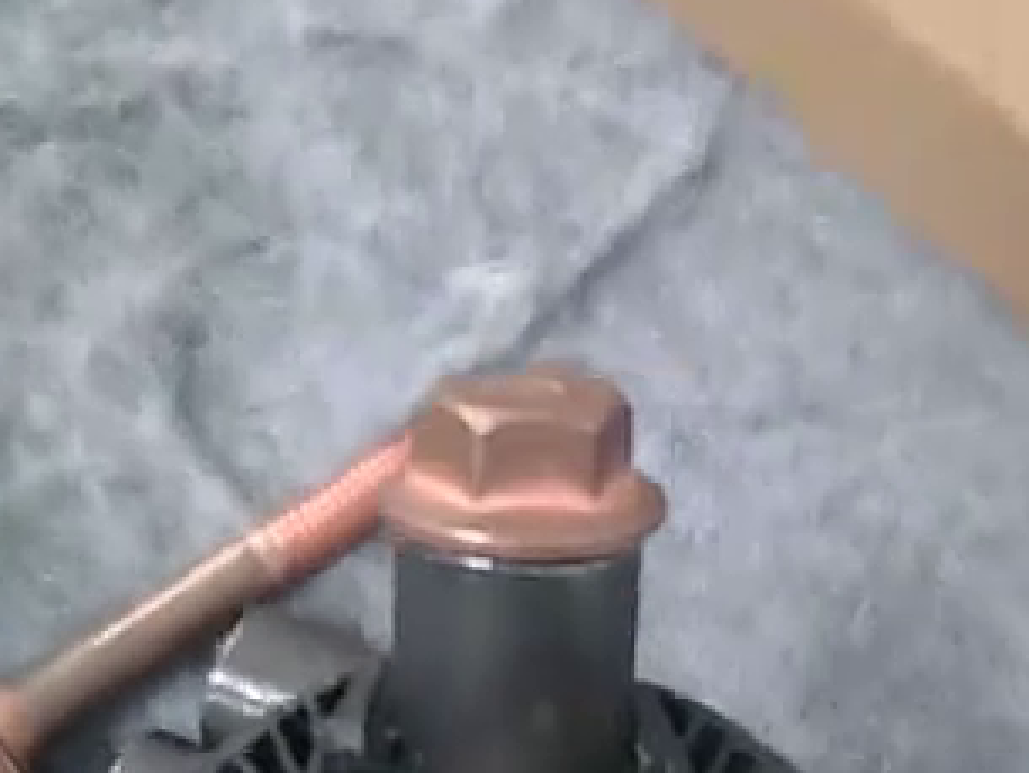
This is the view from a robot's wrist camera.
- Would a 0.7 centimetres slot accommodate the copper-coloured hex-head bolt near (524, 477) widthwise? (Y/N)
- N
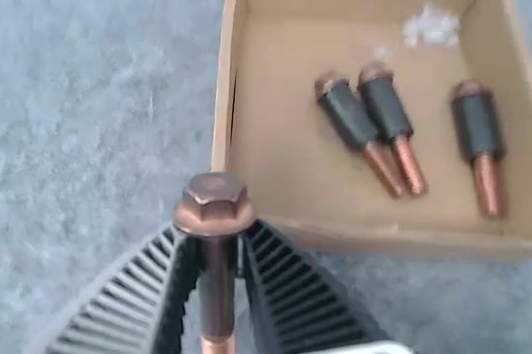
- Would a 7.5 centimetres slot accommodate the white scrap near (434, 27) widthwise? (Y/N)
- Y
